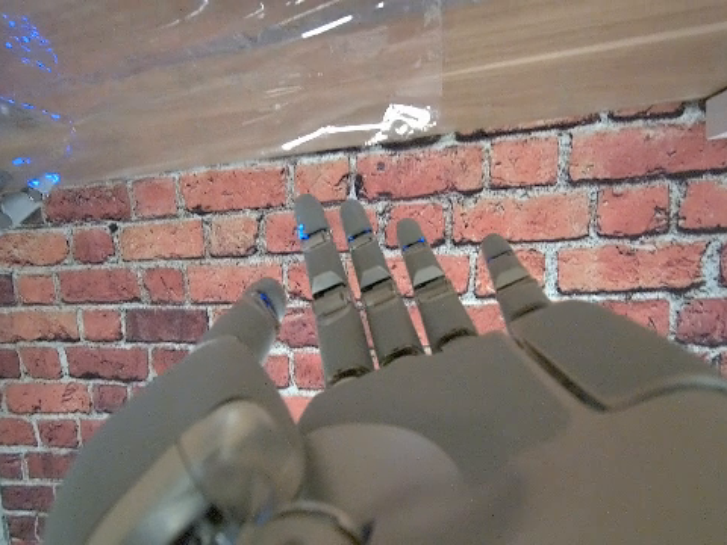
- pixel column 255, row 38 depth (from camera): 23.2 cm
- pixel column 592, row 236 distance from viewpoint: 45.2 cm
- pixel column 680, row 58 range from camera: 30.4 cm
- depth reading for pixel column 464, row 146: 46.9 cm
- lens-to-pixel column 470, row 300 distance: 49.0 cm
- Euclidean distance pixel column 592, row 236 to pixel column 255, row 38: 45.2 cm
- pixel column 527, row 50 → pixel column 470, row 300 length: 29.7 cm
- pixel column 527, row 50/pixel column 205, row 300 closer to camera: pixel column 527, row 50
